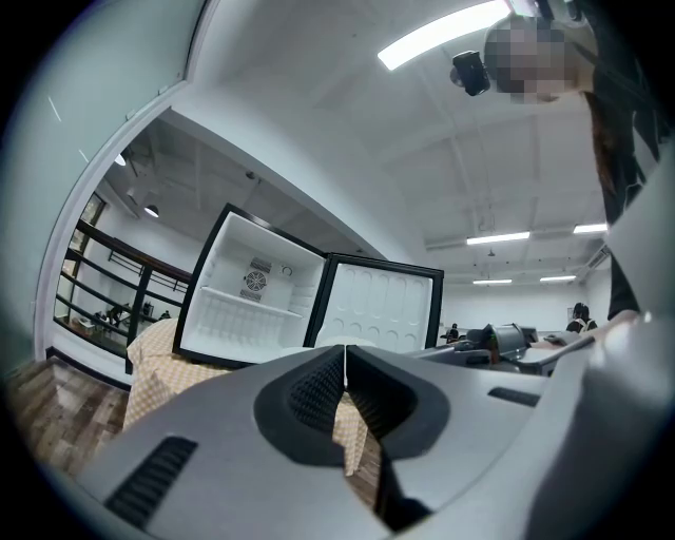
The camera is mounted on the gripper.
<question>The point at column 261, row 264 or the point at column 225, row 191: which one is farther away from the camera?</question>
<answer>point at column 225, row 191</answer>
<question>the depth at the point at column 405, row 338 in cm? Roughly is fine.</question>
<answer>45</answer>
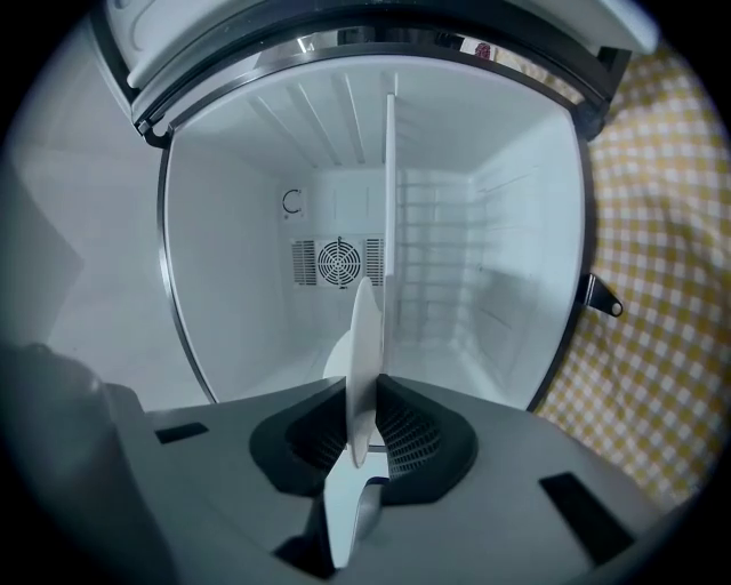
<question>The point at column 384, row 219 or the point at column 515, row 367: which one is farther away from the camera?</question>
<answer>point at column 384, row 219</answer>
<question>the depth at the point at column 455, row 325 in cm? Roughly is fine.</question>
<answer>32</answer>
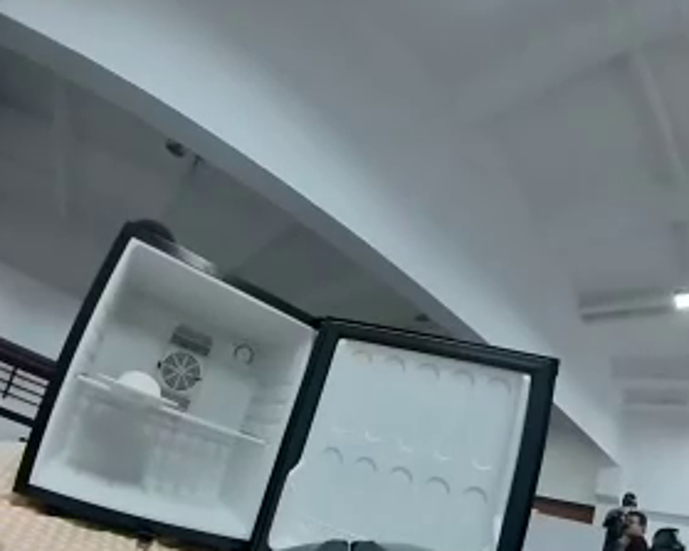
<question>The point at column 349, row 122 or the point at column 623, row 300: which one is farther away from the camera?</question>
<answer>point at column 623, row 300</answer>
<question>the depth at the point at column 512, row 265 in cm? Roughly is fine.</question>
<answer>317</answer>
